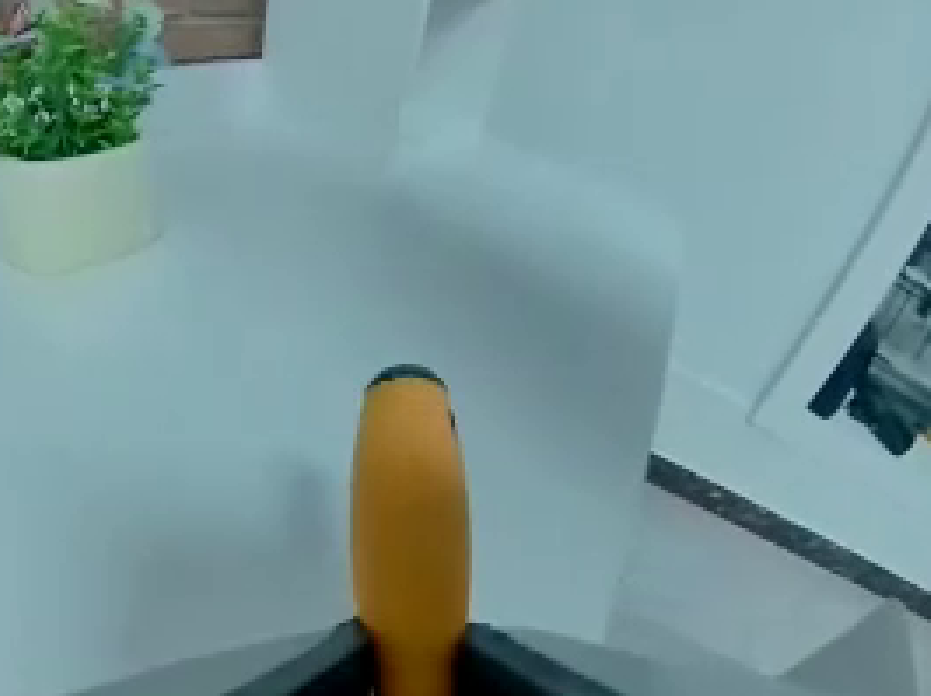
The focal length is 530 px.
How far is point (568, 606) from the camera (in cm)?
21.5
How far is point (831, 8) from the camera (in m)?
0.69
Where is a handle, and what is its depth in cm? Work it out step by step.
Position in the image: (411, 554)
Edge pixels: (355, 598), (470, 598)
Size in the image = 470 - 355 = 115 px
Physical size ≈ 2.2 cm
Depth = focal length × physical size / size in the image = 530 × 2.2 / 115 = 10.1 cm
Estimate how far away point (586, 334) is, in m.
0.40
